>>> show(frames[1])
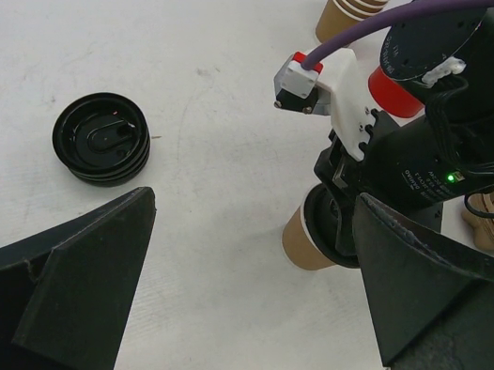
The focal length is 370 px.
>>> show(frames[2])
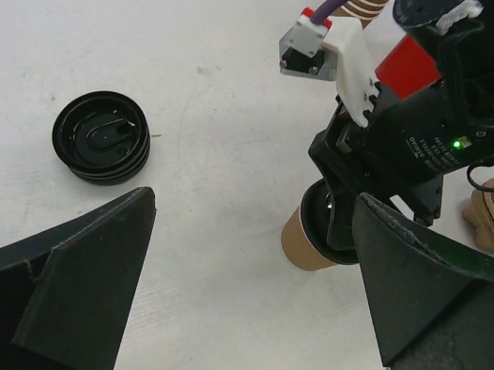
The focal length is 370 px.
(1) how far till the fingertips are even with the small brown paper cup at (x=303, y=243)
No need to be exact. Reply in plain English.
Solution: Something like 8 centimeters.
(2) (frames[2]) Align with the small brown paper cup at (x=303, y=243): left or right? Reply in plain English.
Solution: The small brown paper cup at (x=303, y=243)? right.
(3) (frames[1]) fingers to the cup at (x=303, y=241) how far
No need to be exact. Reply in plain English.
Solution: Around 24 centimeters to the cup at (x=303, y=241).
